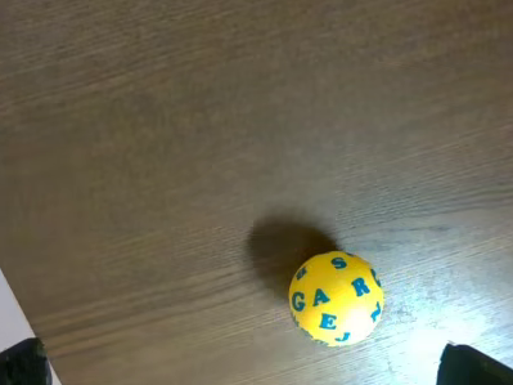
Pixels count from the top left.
approach-axis distance from the gripper tips to the yellow lettered ball:
15 cm
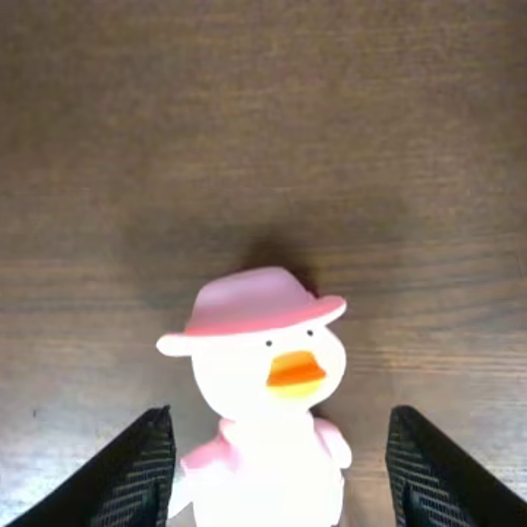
approach-axis distance from the gripper tips to the pink hat at x=251, y=302:
7 cm
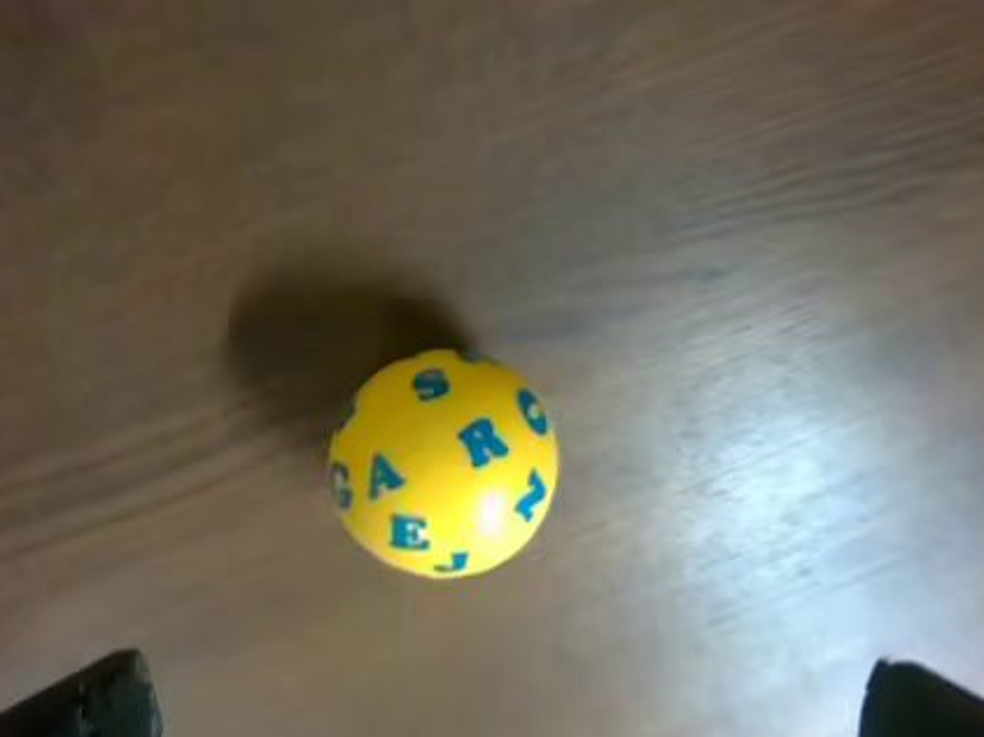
approach-axis distance from the gripper tips to the ball at x=441, y=462:
10 cm
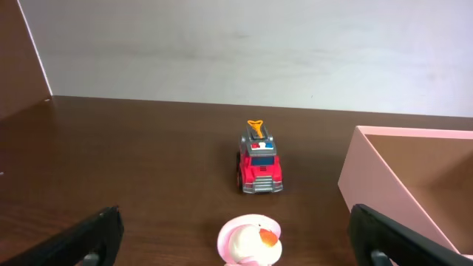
approach-axis distance from the gripper tips to the pink-hatted duck:
9 cm
